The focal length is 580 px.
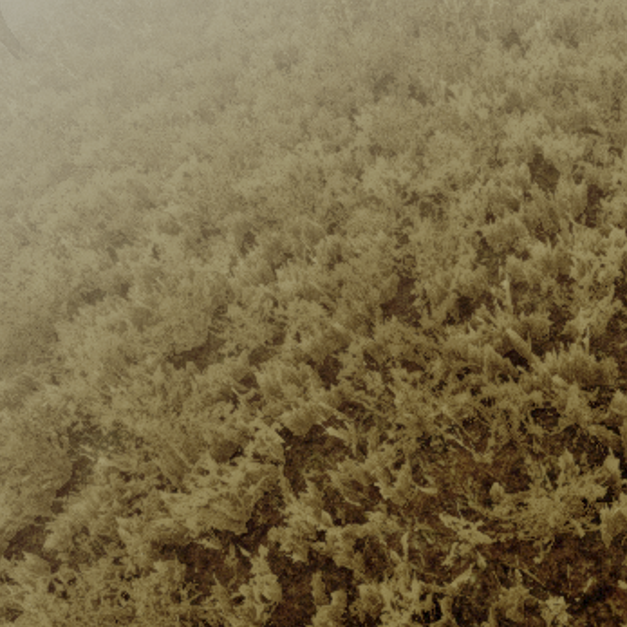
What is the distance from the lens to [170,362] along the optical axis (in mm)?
5678

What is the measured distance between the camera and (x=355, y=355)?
480 centimetres

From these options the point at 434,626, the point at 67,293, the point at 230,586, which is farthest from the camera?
the point at 67,293

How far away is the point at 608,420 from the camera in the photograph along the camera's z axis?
3535mm

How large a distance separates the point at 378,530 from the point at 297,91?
5.36m

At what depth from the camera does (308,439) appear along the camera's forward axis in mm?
4542

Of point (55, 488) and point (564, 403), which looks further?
point (55, 488)

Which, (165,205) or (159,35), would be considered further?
(159,35)

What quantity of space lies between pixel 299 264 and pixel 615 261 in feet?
8.85

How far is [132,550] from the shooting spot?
4.39 metres

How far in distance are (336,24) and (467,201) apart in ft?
13.9

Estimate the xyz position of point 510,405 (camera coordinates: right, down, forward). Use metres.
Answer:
(1.18, 0.53, 3.40)

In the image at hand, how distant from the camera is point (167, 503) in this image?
4091 millimetres

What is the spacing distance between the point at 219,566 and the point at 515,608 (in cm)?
201

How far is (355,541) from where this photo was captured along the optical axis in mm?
3953

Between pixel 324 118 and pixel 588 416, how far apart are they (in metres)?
4.38

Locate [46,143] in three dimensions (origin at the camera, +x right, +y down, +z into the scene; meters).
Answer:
(-3.78, -2.52, 8.75)

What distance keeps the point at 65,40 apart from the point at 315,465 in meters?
10.2

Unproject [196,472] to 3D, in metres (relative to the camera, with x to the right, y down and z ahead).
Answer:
(-0.78, 1.08, 4.49)

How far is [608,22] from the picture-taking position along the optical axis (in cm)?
537

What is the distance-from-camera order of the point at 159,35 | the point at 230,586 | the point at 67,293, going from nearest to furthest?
the point at 230,586
the point at 67,293
the point at 159,35

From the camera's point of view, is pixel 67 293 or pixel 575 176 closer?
pixel 575 176

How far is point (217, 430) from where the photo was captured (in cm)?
460
